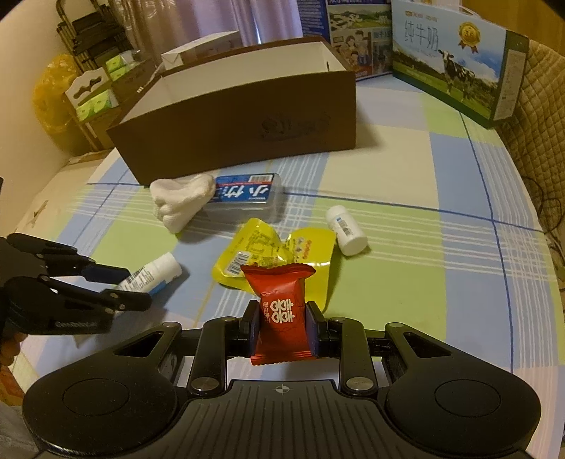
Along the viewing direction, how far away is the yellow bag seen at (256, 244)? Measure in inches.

10.3 in

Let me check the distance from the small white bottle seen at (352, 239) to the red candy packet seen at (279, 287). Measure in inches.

4.5 in

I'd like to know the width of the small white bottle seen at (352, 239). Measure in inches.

0.9 in

